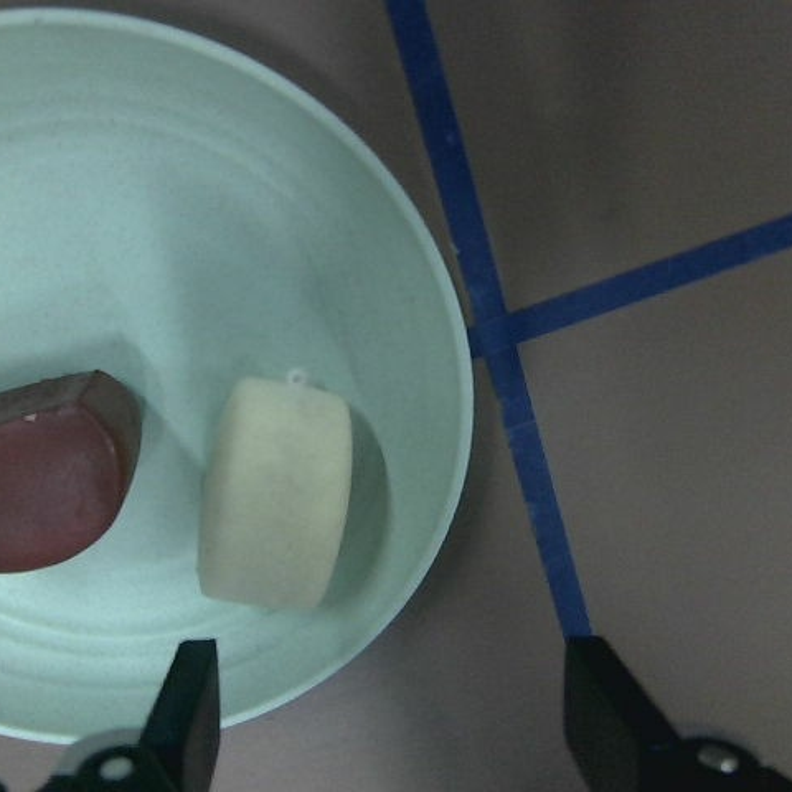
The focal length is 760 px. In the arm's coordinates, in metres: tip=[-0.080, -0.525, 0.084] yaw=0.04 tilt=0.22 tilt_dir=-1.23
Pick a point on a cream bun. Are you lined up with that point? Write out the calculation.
Cream bun: at (281, 490)
Where the gripper would land: (353, 513)
Error right in the picture: about -0.021 m
Error up in the picture: about 0.016 m
Picture right, in the arm's axes = (cos(yaw), sin(yaw)) = (cos(0.04), sin(0.04)) = (0.999, 0.040)
Picture up, in the arm's axes = (-sin(yaw), cos(yaw)) = (-0.040, 0.999)
Move = error right * picture right + error up * picture up = -0.021 * (0.999, 0.040) + 0.016 * (-0.040, 0.999) = (-0.022, 0.015) m
Target = tip + move = (-0.080, -0.525) + (-0.022, 0.015) = (-0.102, -0.510) m
Distance to move = sqrt((-0.022)^2 + 0.015^2) = 0.027 m
Lined up (within 0.02 m)? 0.027 >= 0.02, so no
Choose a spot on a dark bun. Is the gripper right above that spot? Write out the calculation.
Dark bun: at (2, 490)
Where the gripper would land: (353, 513)
Error right in the picture: about -0.089 m
Error up in the picture: about 0.027 m
Picture right, in the arm's axes = (cos(yaw), sin(yaw)) = (cos(0.04), sin(0.04)) = (0.999, 0.040)
Picture up, in the arm's axes = (-sin(yaw), cos(yaw)) = (-0.040, 0.999)
Move = error right * picture right + error up * picture up = -0.089 * (0.999, 0.040) + 0.027 * (-0.040, 0.999) = (-0.090, 0.023) m
Target = tip + move = (-0.080, -0.525) + (-0.090, 0.023) = (-0.170, -0.502) m
Distance to move = sqrt((-0.090)^2 + 0.023^2) = 0.093 m
Lined up (within 0.02 m)? 0.093 >= 0.02, so no
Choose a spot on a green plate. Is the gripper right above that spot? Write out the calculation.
Green plate: at (127, 147)
Where the gripper would land: (353, 513)
Error right in the picture: about -0.058 m
Error up in the picture: about 0.105 m
Picture right, in the arm's axes = (cos(yaw), sin(yaw)) = (cos(0.04), sin(0.04)) = (0.999, 0.040)
Picture up, in the arm's axes = (-sin(yaw), cos(yaw)) = (-0.040, 0.999)
Move = error right * picture right + error up * picture up = -0.058 * (0.999, 0.040) + 0.105 * (-0.040, 0.999) = (-0.062, 0.103) m
Target = tip + move = (-0.080, -0.525) + (-0.062, 0.103) = (-0.142, -0.422) m
Distance to move = sqrt((-0.062)^2 + 0.103^2) = 0.120 m
Lined up (within 0.02 m)? 0.120 >= 0.02, so no
